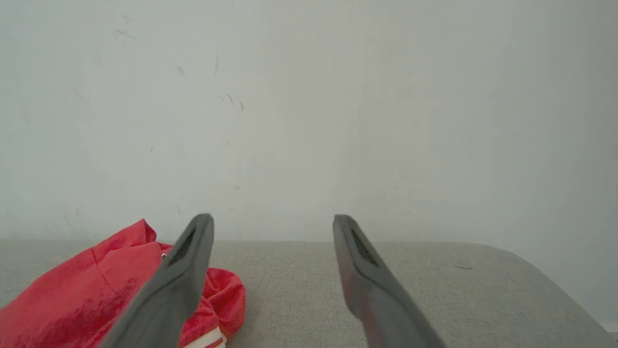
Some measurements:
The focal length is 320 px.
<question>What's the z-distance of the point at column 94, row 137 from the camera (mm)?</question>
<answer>551 millimeters</answer>
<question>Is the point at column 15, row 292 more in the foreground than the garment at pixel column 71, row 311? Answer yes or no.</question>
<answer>no</answer>
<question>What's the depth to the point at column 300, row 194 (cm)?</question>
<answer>59 centimeters</answer>
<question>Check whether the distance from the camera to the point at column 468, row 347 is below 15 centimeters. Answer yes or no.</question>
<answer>no</answer>
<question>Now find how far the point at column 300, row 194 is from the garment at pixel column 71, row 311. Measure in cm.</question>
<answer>41 centimeters</answer>
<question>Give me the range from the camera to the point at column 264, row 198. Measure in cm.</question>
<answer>59 centimeters</answer>
